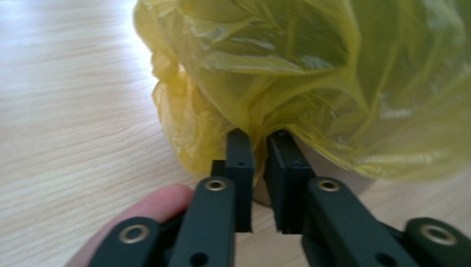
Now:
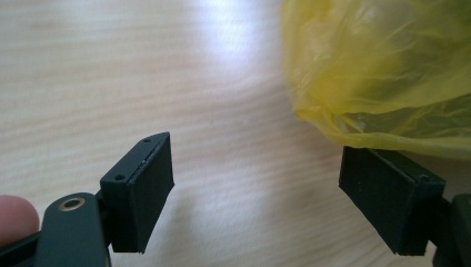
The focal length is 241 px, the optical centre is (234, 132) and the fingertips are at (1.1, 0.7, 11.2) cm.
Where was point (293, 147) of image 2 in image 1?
[164, 176]
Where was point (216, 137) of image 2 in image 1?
[98, 178]
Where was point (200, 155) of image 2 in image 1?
[83, 195]
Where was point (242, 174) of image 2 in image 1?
[118, 204]
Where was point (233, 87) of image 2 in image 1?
[118, 135]
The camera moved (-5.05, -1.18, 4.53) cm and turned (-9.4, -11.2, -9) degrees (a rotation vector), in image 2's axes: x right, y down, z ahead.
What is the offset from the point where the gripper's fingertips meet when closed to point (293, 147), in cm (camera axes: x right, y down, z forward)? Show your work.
In image 1: (164, 176)
Lens distortion: small
Corrected for the turn = (164, 176) rotated by (9.4, 11.2, 9) degrees = (211, 128)
Parallax in x = 211 - 293 = -82 px
Pixels from centre = 211 - 234 = -23 px
Depth = (focal length × move right - pixels from centre × move ahead) / parallax = (241 × (-5.05) - (-23) × 4.53) / (-82) = (-1217.05 - (-104.19)) / (-82) = -1112.86 / (-82) = 13.6 cm
Right of the camera = (x - centre x) × depth / focal length = (293 - 234) × 13.6 / 241 = 3.3 cm
Down from the camera = (y - centre y) × depth / focal length = (147 - 132) × 13.6 / 241 = 0.8 cm
From the fingertips = (right, down, depth) - fingertips = (3.3, 0.8, 13.6) - (1.1, 0.7, 11.2) = (2.2, 0.1, 2.4) cm
Between the fingers? no
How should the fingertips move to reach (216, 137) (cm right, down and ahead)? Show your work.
In image 1: (98, 178)
Lens distortion: small
Corrected for the turn = (98, 178) rotated by (9.4, 11.2, 9) degrees = (154, 120)
Parallax in x = 154 - 216 = -62 px
Pixels from centre = 154 - 234 = -80 px
Depth = (focal length × move right - pixels from centre × move ahead) / parallax = (241 × (-5.05) - (-80) × 4.53) / (-62) = (-1217.05 - (-362.4)) / (-62) = -854.65 / (-62) = 13.8 cm
Right of the camera = (x - centre x) × depth / focal length = (216 - 234) × 13.8 / 241 = -1.0 cm
Down from the camera = (y - centre y) × depth / focal length = (137 - 132) × 13.8 / 241 = 0.3 cm
From the fingertips = (right, down, depth) - fingertips = (-1.0, 0.3, 13.8) - (1.1, 0.7, 11.2) = (-2.1, -0.4, 2.6) cm
Between the fingers? no
